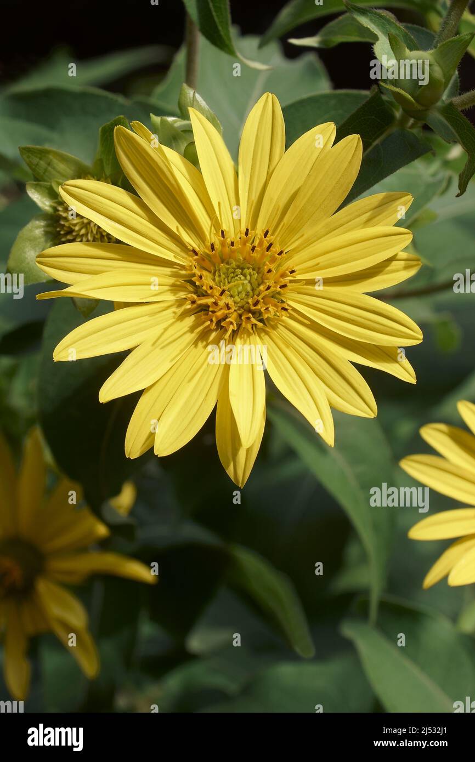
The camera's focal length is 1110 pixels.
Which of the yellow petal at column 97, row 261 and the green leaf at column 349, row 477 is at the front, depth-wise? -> The yellow petal
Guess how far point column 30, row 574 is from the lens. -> Roughly 0.272 m
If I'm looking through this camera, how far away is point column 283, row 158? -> Roughly 0.203 m
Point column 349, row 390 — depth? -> Roughly 0.203 m
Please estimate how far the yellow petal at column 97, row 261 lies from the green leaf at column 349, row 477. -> Roughly 0.081 m
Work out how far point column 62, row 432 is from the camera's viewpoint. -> Roughly 0.223 m
